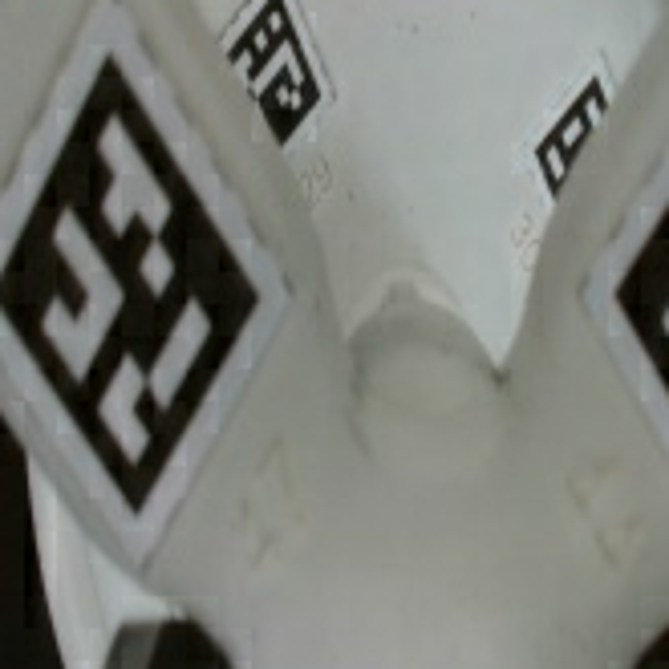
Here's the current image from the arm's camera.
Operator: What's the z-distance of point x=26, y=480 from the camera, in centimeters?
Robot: roughly 19.5 centimeters
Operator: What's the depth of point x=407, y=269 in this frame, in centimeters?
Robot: roughly 14.2 centimeters
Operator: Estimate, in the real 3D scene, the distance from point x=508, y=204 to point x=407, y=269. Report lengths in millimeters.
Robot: roughly 24 millimeters
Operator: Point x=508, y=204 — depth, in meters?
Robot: roughly 0.138 meters
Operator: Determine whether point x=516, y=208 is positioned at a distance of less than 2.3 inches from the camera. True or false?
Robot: false
